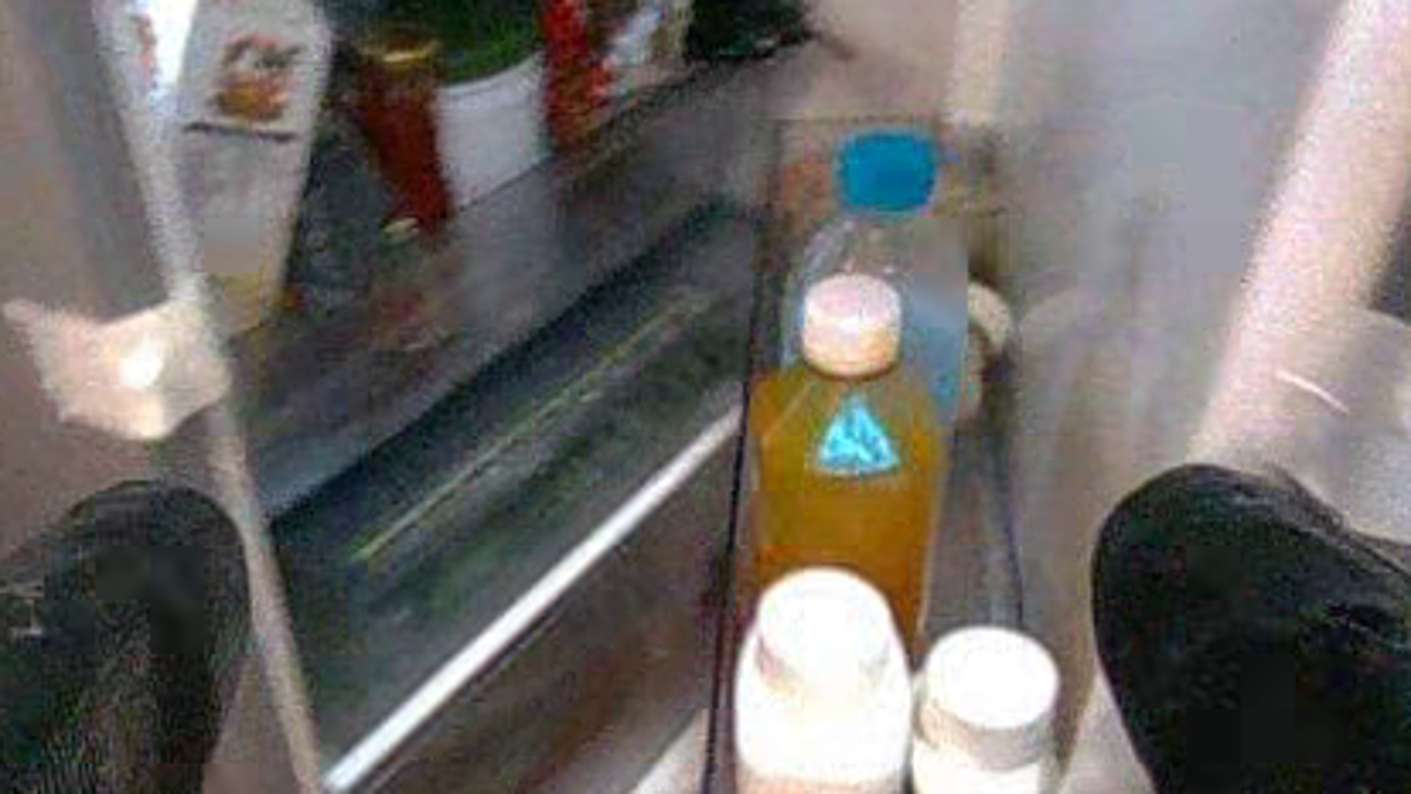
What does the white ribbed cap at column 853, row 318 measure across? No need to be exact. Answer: about 3 cm
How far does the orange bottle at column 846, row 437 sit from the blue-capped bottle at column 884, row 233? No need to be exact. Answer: about 8 cm
